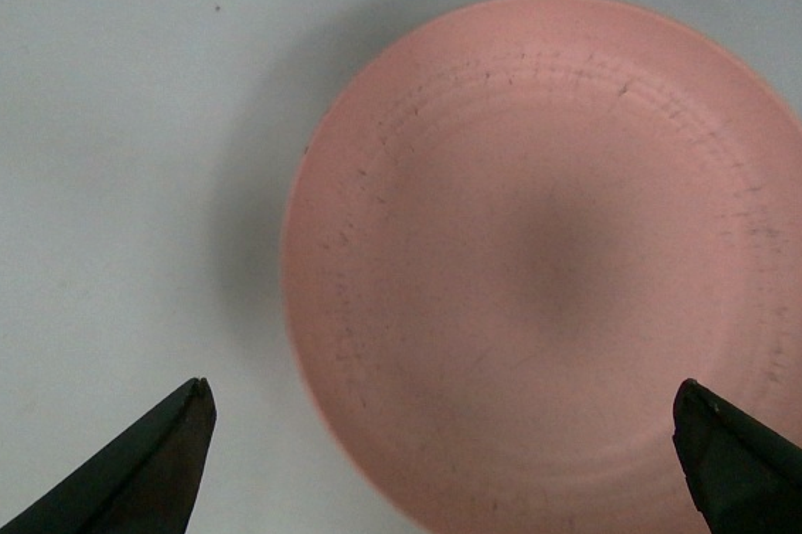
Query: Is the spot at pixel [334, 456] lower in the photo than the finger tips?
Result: Yes.
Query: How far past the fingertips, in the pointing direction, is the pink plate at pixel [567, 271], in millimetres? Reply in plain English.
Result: The approach-axis offset between the TCP and the pink plate at pixel [567, 271] is 119 millimetres.
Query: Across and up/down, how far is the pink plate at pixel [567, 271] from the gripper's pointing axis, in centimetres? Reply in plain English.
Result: The alignment correction needed for the pink plate at pixel [567, 271] in the gripper frame is 6.7 centimetres to the right and 4.7 centimetres down.
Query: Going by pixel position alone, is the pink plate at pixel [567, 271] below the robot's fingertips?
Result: No.
